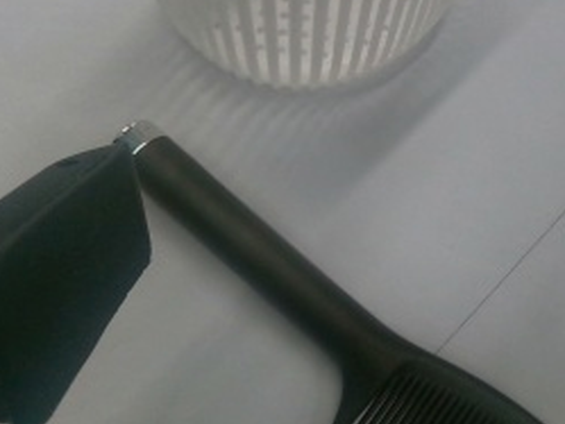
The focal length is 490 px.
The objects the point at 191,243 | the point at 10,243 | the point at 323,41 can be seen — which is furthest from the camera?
the point at 191,243

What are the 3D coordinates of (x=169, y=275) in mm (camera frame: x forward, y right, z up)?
(172, -37, -21)

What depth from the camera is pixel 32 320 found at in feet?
0.22

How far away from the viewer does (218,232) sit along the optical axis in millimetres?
160

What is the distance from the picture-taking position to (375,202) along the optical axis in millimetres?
179

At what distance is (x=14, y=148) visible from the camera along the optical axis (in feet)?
0.61

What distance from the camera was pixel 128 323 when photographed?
168 millimetres

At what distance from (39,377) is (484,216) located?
15.3 centimetres

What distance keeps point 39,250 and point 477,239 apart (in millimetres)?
148

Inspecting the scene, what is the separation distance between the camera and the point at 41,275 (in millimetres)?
69

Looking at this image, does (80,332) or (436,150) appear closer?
(80,332)

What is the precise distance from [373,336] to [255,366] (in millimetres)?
40

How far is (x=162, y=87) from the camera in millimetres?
193

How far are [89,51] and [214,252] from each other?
96mm

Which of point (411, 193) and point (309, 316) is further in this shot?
point (411, 193)

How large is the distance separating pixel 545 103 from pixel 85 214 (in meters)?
0.18

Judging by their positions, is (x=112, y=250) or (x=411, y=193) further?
(x=411, y=193)

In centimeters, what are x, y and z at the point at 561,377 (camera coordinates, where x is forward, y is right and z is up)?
(15.9, 9.7, -5.8)

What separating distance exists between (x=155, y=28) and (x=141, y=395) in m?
0.14

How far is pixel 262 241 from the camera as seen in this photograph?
158 millimetres

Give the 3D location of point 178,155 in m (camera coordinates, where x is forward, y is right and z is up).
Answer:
(0.165, -0.033, 0.018)

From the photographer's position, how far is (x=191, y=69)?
0.20 m

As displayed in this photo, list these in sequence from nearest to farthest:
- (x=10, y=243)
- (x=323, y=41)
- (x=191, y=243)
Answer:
1. (x=10, y=243)
2. (x=323, y=41)
3. (x=191, y=243)
